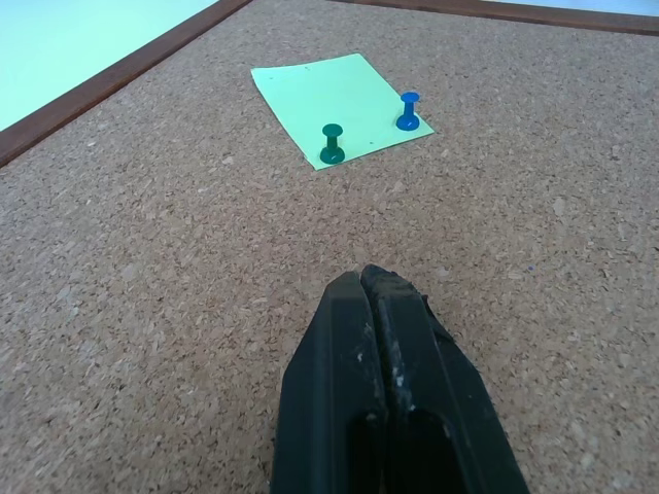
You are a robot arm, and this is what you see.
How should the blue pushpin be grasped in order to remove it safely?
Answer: It should be gripped firmly by its plastic head and pulled straight out, keeping clear of the sharp point.
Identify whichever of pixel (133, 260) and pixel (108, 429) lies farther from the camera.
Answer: pixel (133, 260)
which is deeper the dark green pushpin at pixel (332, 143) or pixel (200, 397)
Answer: dark green pushpin at pixel (332, 143)
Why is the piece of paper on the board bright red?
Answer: The paper is not red; it is light green.
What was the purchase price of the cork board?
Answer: The photo cannot show its price.
